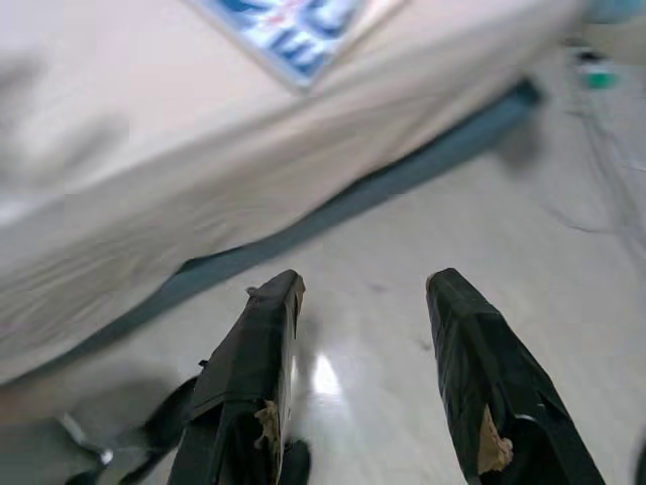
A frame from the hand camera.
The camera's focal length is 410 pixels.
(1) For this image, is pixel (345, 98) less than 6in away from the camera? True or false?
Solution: False
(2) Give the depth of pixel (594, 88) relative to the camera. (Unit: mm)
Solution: 892mm, roughly.
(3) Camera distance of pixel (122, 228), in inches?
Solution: Pixel (122, 228) sits about 12.3in away.
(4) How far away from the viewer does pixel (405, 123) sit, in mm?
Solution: I'd say 379mm.
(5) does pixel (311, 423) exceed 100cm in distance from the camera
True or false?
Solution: False
